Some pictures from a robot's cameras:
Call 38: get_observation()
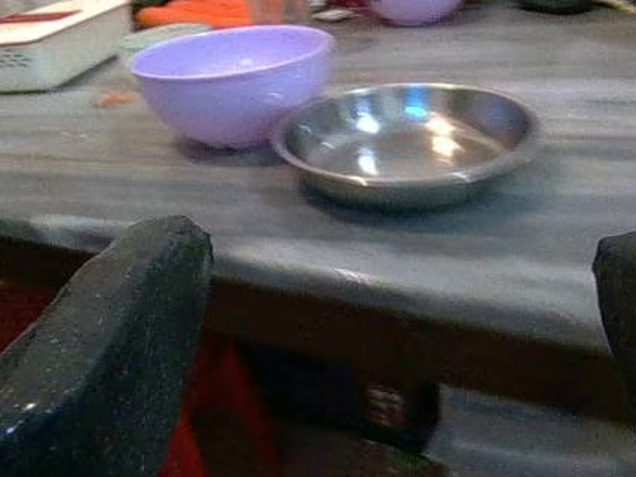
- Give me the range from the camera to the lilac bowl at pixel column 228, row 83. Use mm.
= 358
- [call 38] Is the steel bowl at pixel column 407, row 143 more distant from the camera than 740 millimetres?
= no
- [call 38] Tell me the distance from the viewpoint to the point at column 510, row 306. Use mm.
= 245
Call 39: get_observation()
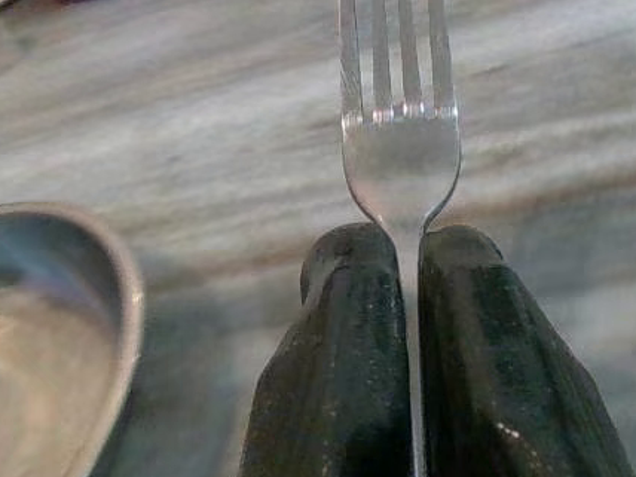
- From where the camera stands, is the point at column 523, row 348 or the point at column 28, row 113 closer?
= point at column 523, row 348
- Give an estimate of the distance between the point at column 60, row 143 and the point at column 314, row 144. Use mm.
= 136
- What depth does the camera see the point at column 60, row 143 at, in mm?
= 287
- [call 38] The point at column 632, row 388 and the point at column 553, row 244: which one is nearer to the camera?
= point at column 632, row 388
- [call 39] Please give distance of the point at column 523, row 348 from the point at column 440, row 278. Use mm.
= 17
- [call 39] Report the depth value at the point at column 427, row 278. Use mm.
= 84
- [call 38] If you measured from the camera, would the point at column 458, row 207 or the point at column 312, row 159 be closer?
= point at column 458, row 207
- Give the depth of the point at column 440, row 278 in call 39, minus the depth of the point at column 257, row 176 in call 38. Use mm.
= -296
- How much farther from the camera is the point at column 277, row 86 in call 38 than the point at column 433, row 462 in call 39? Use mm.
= 297
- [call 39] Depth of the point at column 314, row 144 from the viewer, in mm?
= 221
